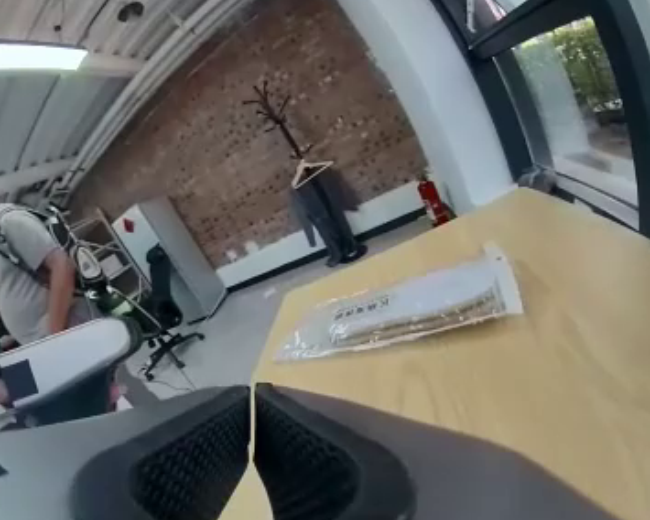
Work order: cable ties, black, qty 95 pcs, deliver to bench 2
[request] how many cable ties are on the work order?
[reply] 95 pcs
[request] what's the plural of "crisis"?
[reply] Crises
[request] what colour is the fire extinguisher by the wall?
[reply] Red
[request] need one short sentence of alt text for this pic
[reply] A gripper faces a wooden table with a clear plastic packet on it, in a room with a brick wall.
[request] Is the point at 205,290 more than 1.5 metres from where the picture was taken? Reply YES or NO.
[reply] YES
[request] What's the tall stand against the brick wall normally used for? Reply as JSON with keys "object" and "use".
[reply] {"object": "coat stand", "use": "hanging coats and other clothes"}
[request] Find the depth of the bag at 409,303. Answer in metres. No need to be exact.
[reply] approx. 0.4 metres
